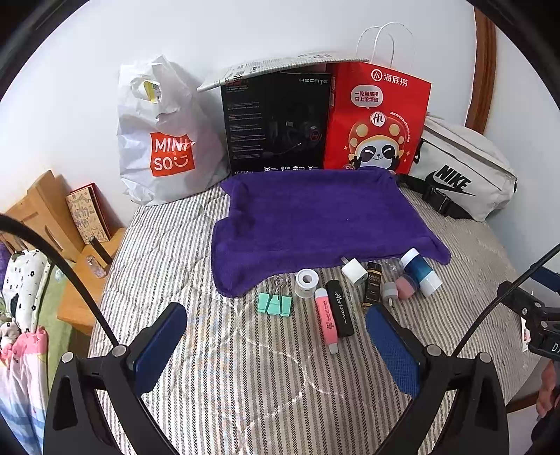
Q: Please provide the camera-relative position of the teal binder clip as an (x, y, z) triple in centimetres, using the convention x right, y down, z forward.
A: (-0.4, 7.6, 26.5)
Q: Tell me the coordinates of the tape roll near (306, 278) in the camera's frame of reference, where the axes are x right, y down, z forward, in centimetres.
A: (3.8, 4.6, 27.2)
